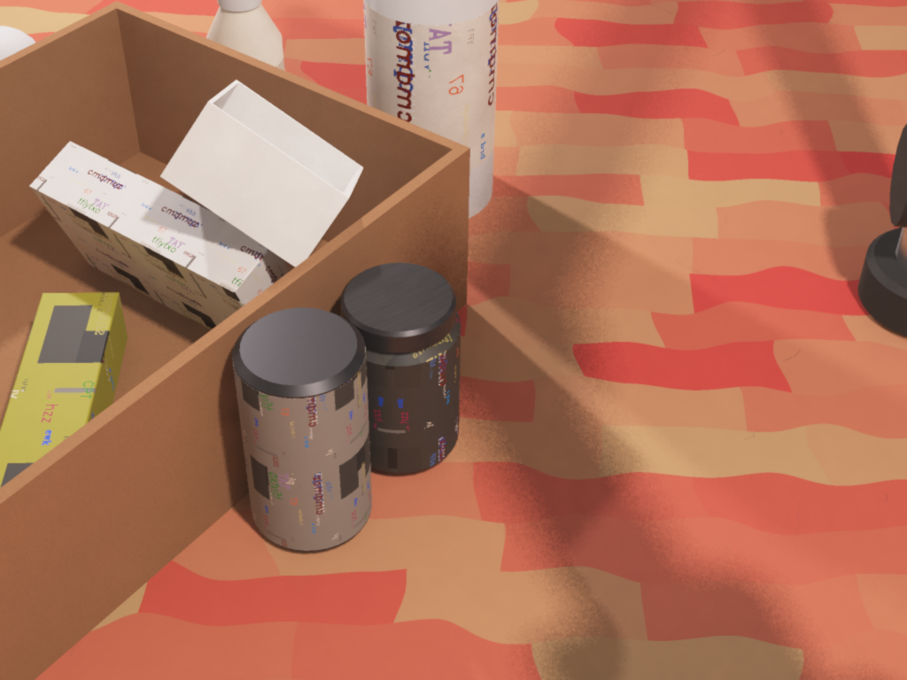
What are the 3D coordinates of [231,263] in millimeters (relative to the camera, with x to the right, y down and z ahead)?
(-126, -43, 787)

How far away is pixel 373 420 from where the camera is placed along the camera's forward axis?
0.757m

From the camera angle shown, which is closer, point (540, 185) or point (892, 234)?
point (892, 234)

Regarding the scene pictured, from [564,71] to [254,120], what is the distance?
1.213 ft

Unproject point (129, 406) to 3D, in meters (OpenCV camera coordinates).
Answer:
(-0.153, 0.032, 0.656)

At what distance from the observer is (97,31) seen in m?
0.942

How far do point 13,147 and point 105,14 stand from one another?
11.0 centimetres

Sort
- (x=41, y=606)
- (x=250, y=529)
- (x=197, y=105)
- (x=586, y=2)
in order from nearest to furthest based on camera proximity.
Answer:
(x=41, y=606), (x=250, y=529), (x=197, y=105), (x=586, y=2)

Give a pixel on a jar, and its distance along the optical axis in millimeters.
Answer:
(407, 363), 728 millimeters

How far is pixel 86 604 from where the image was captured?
692 mm

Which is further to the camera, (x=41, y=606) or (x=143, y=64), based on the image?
(x=143, y=64)

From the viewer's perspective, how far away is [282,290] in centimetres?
72.3

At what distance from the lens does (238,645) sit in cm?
69.9

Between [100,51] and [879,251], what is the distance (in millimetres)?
538

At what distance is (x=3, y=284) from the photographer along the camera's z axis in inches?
35.72

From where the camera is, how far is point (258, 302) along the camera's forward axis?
0.714m

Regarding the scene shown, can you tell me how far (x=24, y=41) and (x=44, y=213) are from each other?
15.5 cm

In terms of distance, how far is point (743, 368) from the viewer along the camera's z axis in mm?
858

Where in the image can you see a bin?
(263, 173)
